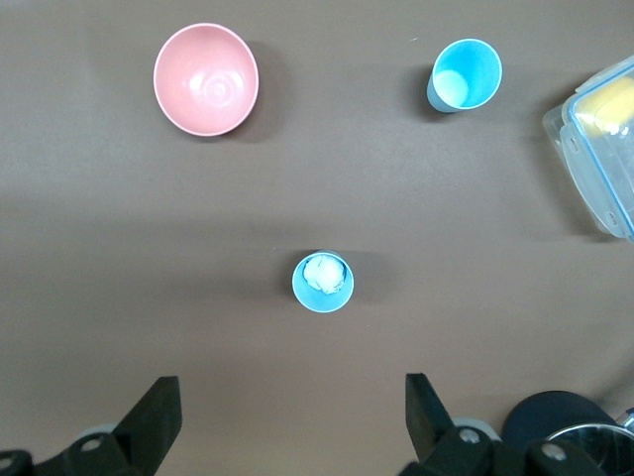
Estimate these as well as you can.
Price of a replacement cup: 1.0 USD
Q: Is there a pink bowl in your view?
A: Yes, there is.
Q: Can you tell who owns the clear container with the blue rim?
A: I can't tell that from the photo.
Q: Can you estimate how far the bright blue cup near <464, 74> is from pixel <606, 262>? Answer in cm.
A: 32.1 cm
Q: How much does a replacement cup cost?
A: 1.0 USD
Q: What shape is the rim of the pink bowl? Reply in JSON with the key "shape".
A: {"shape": "round"}
Q: How far is it from pixel <187, 297> over to pixel <236, 395>? Answer in cm.
A: 17.0 cm
Q: Estimate how far from the lens the bright blue cup near <464, 74> is. Answer in cm.
A: 49.0 cm
